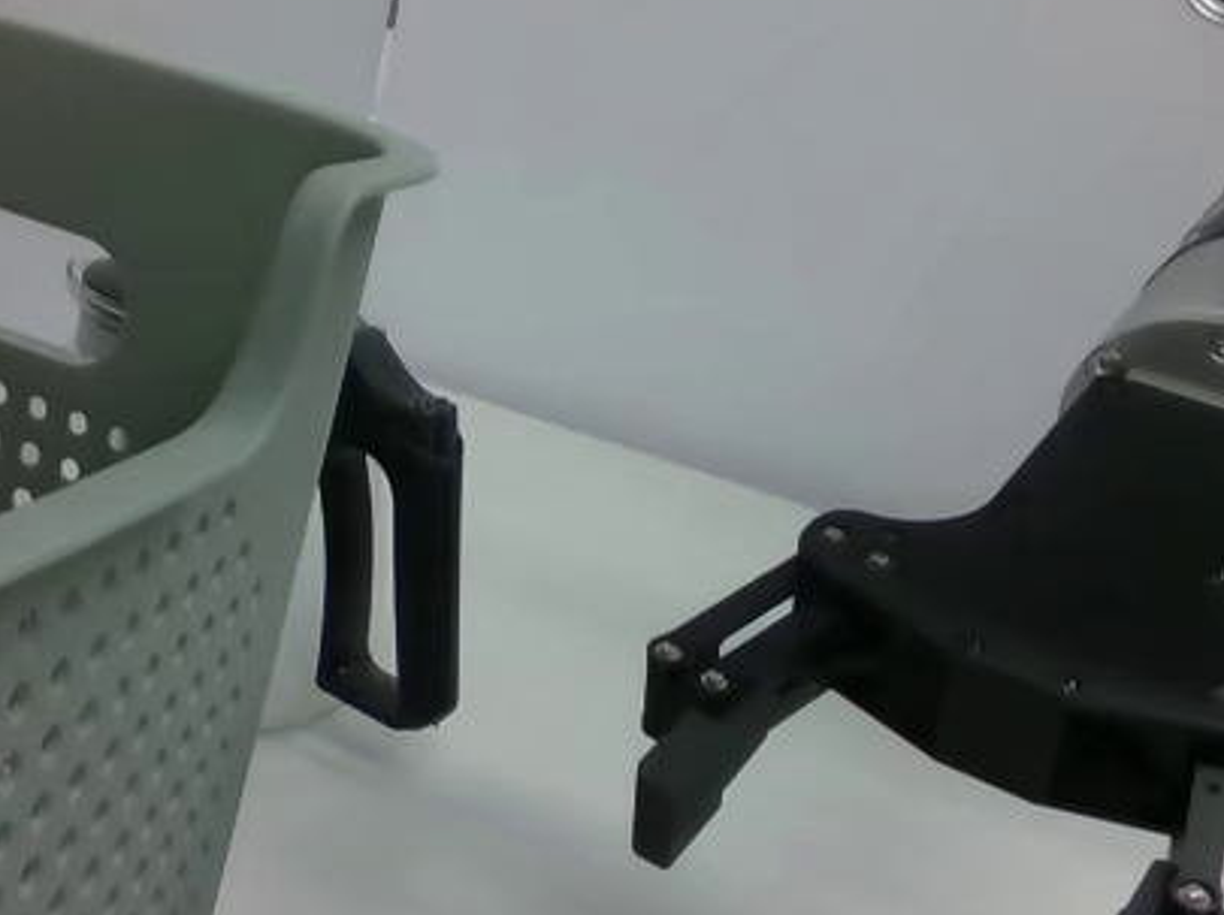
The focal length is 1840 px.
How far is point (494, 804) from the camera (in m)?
0.529
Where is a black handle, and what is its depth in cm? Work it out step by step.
Position in the image: (400, 427)
Opposite edges: (387, 726), (393, 351)
Size in the image = √((393 - 387)² + (726 - 351)²) = 375 px
Real size ≈ 10.6 cm
Depth = focal length · real size / size in the image = 1840 · 10.6 / 375 = 52.0 cm
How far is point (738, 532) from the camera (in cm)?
81.8
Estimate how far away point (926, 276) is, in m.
0.852
